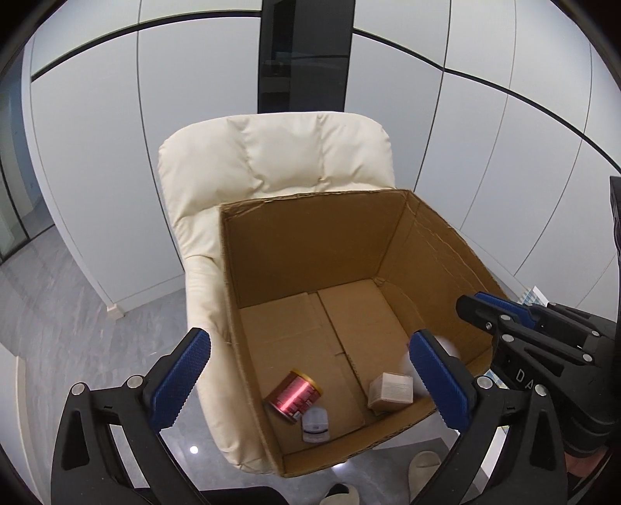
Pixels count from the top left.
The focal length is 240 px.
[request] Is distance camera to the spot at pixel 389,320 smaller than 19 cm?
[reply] nope
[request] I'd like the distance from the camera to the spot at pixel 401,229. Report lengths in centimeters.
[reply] about 39.5 cm
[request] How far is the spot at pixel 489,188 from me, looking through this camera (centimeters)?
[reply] about 102.6 cm
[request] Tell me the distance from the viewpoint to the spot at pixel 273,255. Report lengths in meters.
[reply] about 0.352 m
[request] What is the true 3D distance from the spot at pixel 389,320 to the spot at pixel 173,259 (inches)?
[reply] about 32.2 in
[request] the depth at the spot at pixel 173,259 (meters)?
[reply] about 0.842 m
